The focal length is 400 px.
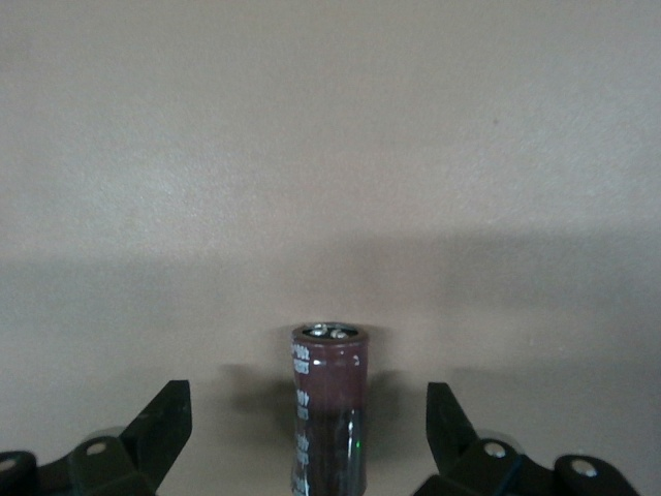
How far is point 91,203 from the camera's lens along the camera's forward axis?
0.549ft

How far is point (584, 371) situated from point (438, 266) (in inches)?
2.90

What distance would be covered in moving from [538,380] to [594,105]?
112 millimetres

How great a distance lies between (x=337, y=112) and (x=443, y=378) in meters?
0.12

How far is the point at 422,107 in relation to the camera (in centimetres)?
15.8

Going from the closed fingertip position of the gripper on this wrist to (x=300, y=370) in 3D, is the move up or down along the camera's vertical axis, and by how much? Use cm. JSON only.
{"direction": "up", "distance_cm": 2.0}

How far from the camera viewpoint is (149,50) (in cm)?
16.2

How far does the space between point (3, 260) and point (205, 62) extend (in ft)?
0.40

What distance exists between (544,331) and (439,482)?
0.10 metres

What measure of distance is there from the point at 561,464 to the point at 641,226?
0.11 metres

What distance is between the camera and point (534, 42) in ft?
0.51

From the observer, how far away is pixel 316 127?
0.528 feet

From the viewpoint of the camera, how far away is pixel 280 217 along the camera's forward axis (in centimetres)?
16.4

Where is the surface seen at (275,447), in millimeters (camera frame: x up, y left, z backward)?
(-84, 25, -171)

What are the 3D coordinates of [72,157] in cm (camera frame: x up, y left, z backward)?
(4.0, 11.0, -16.6)

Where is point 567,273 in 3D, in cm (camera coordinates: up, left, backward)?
(-0.8, -9.4, -16.0)

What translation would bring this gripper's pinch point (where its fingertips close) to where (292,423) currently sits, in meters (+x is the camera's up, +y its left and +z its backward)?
(-0.010, 0.007, -0.005)

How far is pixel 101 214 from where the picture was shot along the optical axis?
0.17 metres

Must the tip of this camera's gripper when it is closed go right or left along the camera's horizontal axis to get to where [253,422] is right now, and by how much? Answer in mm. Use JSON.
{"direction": "left", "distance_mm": 24}

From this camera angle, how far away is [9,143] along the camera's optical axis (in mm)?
167

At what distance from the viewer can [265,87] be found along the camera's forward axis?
0.16 meters

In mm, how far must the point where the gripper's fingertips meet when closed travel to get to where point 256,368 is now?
26
